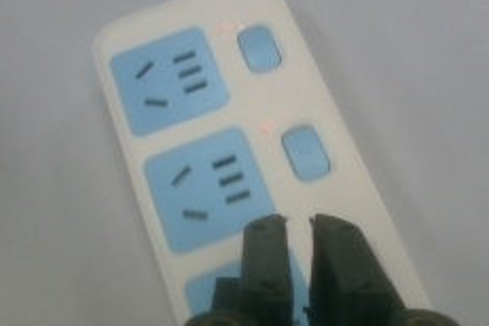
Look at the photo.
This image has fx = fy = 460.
<question>Width across the blue switch button seen at <257, 41>, please.</question>
<answer>1.2 cm</answer>
<question>Depth estimate for the blue switch button seen at <257, 41>, please.</question>
<answer>16.0 cm</answer>
